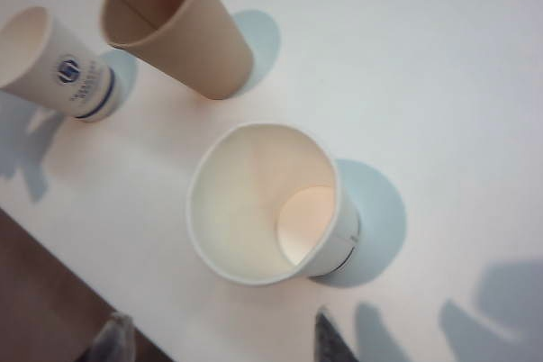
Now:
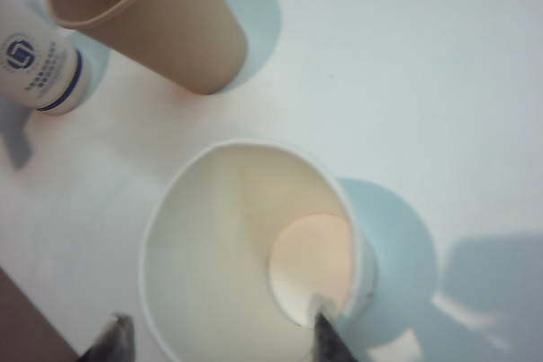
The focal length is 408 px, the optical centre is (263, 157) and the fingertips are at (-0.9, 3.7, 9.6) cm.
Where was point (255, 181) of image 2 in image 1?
[265, 155]
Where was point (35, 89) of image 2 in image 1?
[78, 100]
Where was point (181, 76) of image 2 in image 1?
[200, 85]
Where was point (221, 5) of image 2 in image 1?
[232, 28]
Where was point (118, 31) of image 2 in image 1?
[158, 51]
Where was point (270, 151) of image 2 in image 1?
[281, 130]
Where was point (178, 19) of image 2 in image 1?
[202, 40]
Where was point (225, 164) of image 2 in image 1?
[247, 141]
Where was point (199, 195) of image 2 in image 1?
[226, 165]
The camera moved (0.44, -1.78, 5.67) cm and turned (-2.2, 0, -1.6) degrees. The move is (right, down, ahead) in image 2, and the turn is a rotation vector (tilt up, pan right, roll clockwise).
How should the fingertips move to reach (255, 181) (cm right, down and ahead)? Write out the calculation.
Match in image 1: (265, 155)
Lens distortion: small
Corrected for the turn = (265, 155) rotated by (2.2, 0, 1.6) degrees = (265, 139)
Parallax in y = 139 - 181 = -42 px
Pixels from centre = 139 - 157 = -18 px
Depth = (focal length · move down - pixels from centre · move ahead) / parallax = (408 · (-1.78) - (-18) · 5.67) / (-42) = (-726.24 - (-102.06)) / (-42) = -624.18 / (-42) = 14.9 cm
Right of the camera = (x - centre x) · depth / focal length = (255 - 263) · 14.9 / 408 = -0.3 cm
Down from the camera = (y - centre y) · depth / focal length = (181 - 157) · 14.9 / 408 = 0.9 cm
From the fingertips = (right, down, depth) - fingertips = (-0.3, 0.9, 14.9) - (-0.9, 3.7, 9.6) = (0.6, -2.8, 5.3) cm
If I closed now, would that point be between the fingertips? no
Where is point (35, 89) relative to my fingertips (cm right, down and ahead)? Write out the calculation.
Match in image 1: (78, 100)
Lens distortion: small
Corrected for the turn = (78, 100) rotated by (2.2, 0, 1.6) degrees = (79, 79)
Parallax in x = 79 - 35 = 44 px
Pixels from centre = 79 - 263 = -184 px
Depth = (focal length · move right - pixels from centre · move ahead) / parallax = (408 · 0.44 - (-184) · 5.67) / 44 = (179.52 - (-1043.28)) / 44 = 1222.8 / 44 = 27.8 cm
Right of the camera ≈ -15.4 cm
Down from the camera ≈ -4.6 cm
From the fingertips = (right, down, depth) - fingertips = (-15.4, -4.6, 27.8) - (-0.9, 3.7, 9.6) = (-14.5, -8.3, 18.2) cm
If I closed now, would that point be between the fingertips? no
